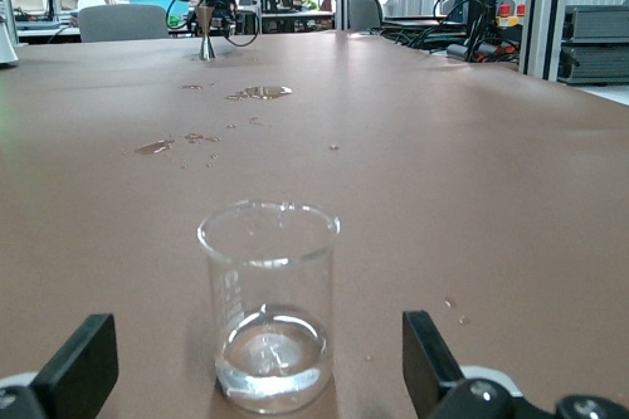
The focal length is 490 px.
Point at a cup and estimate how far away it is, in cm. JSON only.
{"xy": [269, 251], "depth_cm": 27.3}
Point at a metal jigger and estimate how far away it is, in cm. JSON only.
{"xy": [203, 11], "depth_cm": 109.1}
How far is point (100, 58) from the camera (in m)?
1.207
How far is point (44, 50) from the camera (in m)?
1.426
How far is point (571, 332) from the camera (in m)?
0.201
